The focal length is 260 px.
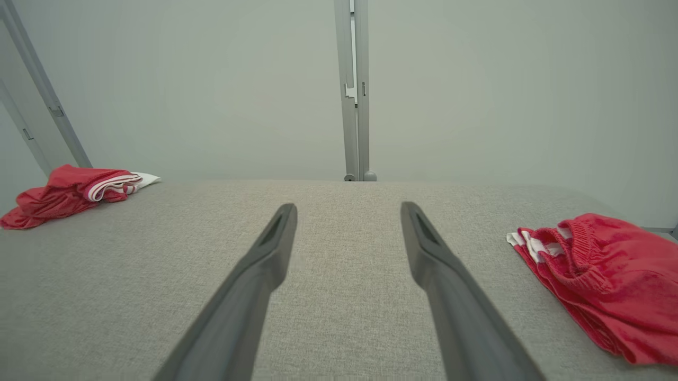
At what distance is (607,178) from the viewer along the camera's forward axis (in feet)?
2.32

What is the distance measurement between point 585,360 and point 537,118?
2.190 ft

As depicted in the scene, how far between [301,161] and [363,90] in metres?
0.29

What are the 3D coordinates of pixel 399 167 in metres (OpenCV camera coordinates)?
(0.191, -0.070, 0.800)

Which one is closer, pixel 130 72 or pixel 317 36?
pixel 317 36

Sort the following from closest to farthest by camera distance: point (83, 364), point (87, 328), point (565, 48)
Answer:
point (83, 364)
point (87, 328)
point (565, 48)

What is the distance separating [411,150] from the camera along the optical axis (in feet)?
2.52

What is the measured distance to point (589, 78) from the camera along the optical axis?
23.72 inches

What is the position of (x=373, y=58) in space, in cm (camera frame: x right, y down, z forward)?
(9.3, -34.1, 66.8)

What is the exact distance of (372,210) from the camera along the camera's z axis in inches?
15.08

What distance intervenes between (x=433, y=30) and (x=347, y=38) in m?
0.21

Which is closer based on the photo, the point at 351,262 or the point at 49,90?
the point at 351,262

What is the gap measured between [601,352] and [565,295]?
0.05m

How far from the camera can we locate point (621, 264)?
21.1 centimetres

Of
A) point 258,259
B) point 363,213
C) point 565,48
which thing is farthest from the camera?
point 565,48

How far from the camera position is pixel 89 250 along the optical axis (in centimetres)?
34.2

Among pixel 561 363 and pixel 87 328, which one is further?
pixel 87 328

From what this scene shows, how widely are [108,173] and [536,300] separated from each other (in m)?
0.67

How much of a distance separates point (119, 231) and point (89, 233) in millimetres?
53

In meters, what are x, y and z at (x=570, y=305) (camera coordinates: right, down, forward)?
(0.209, 0.103, 0.223)

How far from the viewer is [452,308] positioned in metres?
0.06

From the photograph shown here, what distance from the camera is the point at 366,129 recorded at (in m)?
0.76

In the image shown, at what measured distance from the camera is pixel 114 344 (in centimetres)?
22.5
